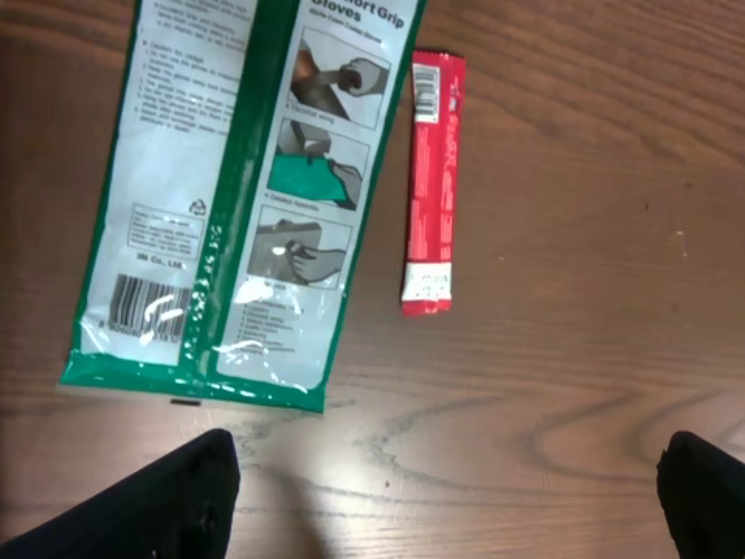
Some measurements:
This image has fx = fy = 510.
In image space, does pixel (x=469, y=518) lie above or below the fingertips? below
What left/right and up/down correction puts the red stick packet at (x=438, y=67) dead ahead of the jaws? 0.1 in left, 2.2 in up
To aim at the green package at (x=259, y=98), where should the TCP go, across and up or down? 3.8 in left, 1.7 in up
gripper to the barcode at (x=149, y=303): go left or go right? left
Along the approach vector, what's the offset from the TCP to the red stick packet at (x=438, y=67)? approximately 9.7 in
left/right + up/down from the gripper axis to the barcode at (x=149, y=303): 6.1 in left, 2.2 in down
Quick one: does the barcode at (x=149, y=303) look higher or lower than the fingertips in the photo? higher
